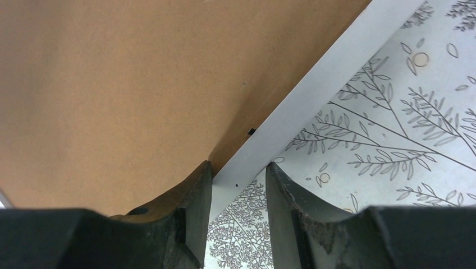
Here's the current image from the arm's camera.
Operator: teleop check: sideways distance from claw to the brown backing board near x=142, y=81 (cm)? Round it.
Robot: 6 cm to the left
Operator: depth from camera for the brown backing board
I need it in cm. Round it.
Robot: 16 cm
